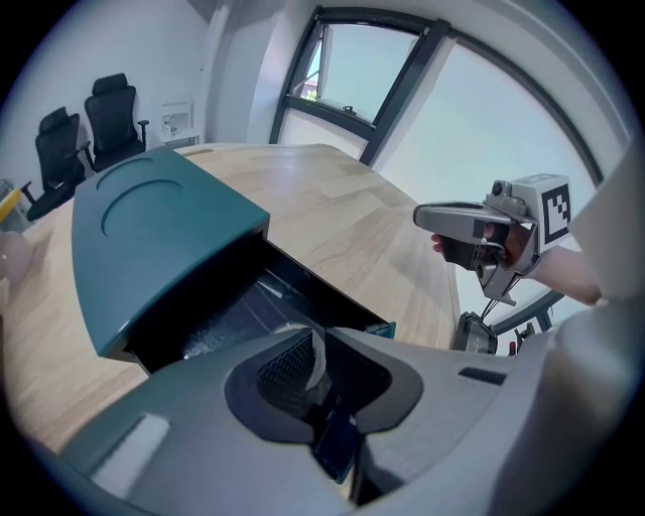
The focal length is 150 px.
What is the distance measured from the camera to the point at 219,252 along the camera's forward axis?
91 mm

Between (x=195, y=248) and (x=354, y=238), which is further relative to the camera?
(x=354, y=238)

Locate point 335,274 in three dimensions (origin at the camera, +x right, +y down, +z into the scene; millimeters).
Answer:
(17, 26, 201)

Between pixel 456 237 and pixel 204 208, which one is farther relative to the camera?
pixel 456 237

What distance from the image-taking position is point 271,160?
14.07 inches

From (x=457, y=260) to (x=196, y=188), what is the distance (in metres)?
0.319

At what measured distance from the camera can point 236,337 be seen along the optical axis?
0.114 metres

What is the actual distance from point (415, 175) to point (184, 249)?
116.7 cm

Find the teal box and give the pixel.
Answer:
(151, 227)

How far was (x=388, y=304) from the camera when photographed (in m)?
0.200

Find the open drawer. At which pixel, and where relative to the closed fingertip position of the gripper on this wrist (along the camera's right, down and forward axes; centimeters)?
(237,312), offset (-8.7, 0.0, 1.6)

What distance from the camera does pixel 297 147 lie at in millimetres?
506

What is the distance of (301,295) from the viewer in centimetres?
15.6

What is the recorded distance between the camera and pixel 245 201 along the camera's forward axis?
0.124m

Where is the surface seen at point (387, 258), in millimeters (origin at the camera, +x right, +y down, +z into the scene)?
(119, 6, 266)

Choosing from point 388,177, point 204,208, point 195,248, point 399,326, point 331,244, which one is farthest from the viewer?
point 388,177

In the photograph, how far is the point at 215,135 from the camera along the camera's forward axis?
132.0 centimetres

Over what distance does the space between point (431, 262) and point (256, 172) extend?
0.459 metres

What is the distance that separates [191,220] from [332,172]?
0.438 meters
